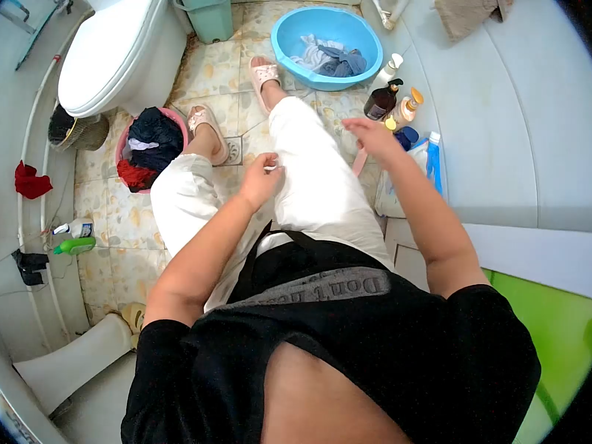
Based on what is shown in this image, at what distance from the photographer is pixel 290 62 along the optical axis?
59.0 centimetres

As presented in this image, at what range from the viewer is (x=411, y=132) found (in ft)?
1.986

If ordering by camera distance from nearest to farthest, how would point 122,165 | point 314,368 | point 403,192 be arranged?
point 314,368, point 403,192, point 122,165

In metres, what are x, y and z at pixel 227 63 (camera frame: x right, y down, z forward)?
(-0.269, -0.645, 0.730)

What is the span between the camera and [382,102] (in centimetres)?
65.5

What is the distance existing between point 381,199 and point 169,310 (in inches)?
28.39

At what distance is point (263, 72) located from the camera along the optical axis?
64.2 centimetres

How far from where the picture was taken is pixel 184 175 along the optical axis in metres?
0.414

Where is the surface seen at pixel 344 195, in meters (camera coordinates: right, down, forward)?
(0.088, -0.047, 0.402)

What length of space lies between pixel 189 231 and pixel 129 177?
43.2cm

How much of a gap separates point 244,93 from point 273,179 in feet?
1.881

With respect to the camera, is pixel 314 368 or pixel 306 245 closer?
pixel 314 368

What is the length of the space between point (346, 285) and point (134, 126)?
786mm

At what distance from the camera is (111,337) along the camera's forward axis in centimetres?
51.7

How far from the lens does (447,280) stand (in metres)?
0.249

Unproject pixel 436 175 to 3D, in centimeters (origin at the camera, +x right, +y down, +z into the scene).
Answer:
(36.5, -11.4, 49.4)

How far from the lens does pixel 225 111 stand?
0.753 m

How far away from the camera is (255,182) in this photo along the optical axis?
38.0 centimetres

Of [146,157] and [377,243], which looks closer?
[377,243]

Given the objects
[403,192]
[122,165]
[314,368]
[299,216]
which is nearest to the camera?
[314,368]

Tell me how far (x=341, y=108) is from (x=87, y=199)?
1.156m

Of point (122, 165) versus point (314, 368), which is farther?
point (122, 165)

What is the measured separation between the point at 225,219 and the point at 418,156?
563 mm
